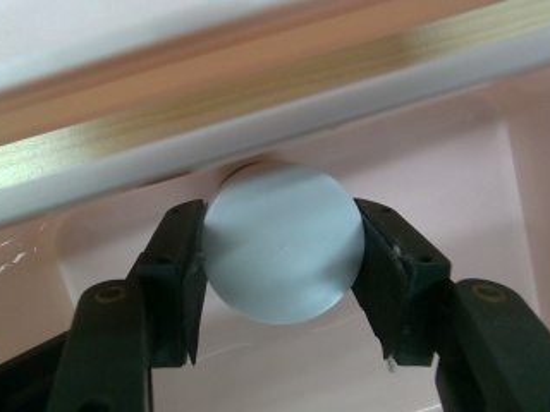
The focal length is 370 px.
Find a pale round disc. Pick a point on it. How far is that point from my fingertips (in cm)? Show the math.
Where the fingertips would meet: at (274, 230), depth ≈ 11.4 cm
Pale round disc: at (284, 227), depth ≈ 8.5 cm
Ahead = object depth − fingertip depth = 8.5 − 11.4 = -2.9 cm
Right of the fingertips ≈ 0.0 cm
Down from the fingertips ≈ -0.3 cm
Straight-line distance = √(ahead² + right² + down²) = √((-2.9)² + 0.0² + (-0.3)²) = 2.9 cm
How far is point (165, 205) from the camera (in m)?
0.159
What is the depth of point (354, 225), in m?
0.087
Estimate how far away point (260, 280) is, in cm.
8.5
